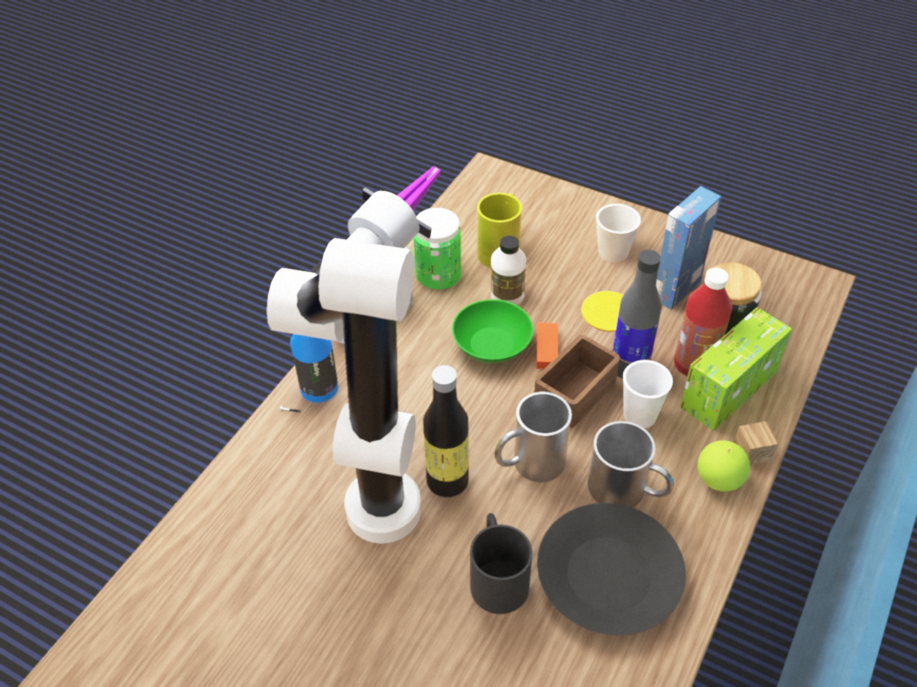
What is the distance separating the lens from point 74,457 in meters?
2.31

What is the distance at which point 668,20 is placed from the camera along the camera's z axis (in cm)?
357.9

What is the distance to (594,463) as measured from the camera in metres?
1.32

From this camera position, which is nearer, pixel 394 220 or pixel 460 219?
pixel 394 220

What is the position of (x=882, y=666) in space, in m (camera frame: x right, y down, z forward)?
(0.842, 0.642, 1.959)

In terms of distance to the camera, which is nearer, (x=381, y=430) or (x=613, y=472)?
(x=381, y=430)

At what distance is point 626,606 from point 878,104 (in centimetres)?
254.0

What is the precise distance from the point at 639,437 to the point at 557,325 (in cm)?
28.6

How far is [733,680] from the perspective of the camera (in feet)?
6.37

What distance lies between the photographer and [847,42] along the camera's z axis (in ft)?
11.38

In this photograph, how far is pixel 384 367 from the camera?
112.3 cm

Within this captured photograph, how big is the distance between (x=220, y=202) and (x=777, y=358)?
6.302 ft

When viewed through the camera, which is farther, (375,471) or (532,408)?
(532,408)

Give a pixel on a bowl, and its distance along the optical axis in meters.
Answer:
[492,330], 1.577 meters

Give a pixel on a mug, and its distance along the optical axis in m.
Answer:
[500, 561], 1.303 m

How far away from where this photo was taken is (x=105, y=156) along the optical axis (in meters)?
3.08

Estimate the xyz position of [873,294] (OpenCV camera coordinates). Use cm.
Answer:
(111.5, -13.2, 264.5)

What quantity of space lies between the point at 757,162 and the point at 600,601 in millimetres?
2107

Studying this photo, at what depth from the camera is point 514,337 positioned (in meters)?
1.56
